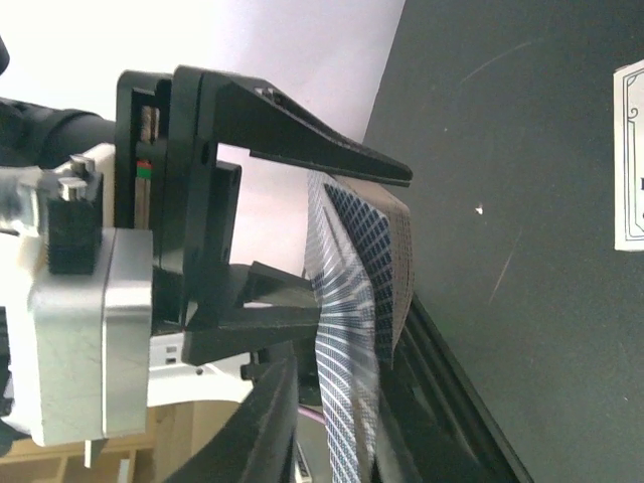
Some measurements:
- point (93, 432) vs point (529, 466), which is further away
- point (529, 466)
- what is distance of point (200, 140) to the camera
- around 0.13 metres
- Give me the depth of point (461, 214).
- around 0.33 metres
